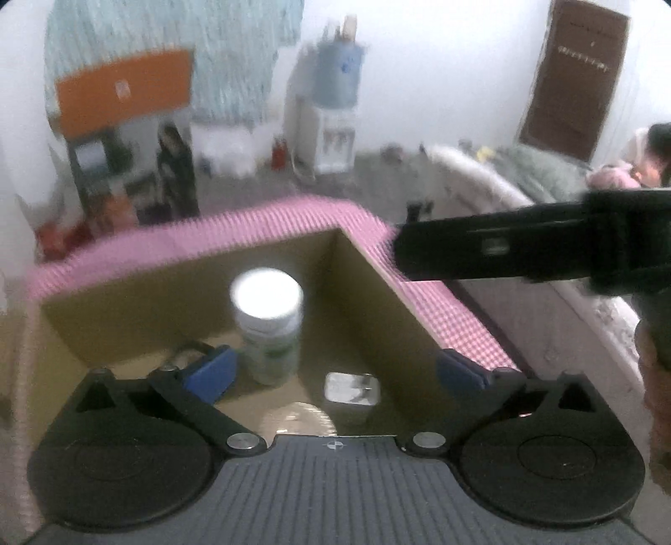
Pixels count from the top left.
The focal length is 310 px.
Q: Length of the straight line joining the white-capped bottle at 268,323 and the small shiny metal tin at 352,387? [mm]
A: The Euclidean distance from the white-capped bottle at 268,323 to the small shiny metal tin at 352,387 measures 85 mm.
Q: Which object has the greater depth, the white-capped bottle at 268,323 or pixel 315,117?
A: Looking at the white-capped bottle at 268,323 and pixel 315,117, the one further back is pixel 315,117.
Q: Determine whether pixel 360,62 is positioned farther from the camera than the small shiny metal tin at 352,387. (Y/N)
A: Y
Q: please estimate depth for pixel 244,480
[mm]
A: Relative to the camera, pixel 244,480 sits at a depth of 48 mm.
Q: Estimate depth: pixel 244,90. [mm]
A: Pixel 244,90 lies at roughly 1339 mm from the camera.
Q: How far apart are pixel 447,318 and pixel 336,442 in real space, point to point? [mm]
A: The distance from pixel 447,318 to pixel 336,442 is 331 mm.
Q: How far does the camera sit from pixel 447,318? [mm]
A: Measured from the camera, pixel 447,318 is 365 mm away.
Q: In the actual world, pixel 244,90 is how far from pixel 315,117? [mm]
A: The real-world distance between pixel 244,90 and pixel 315,117 is approximately 396 mm.
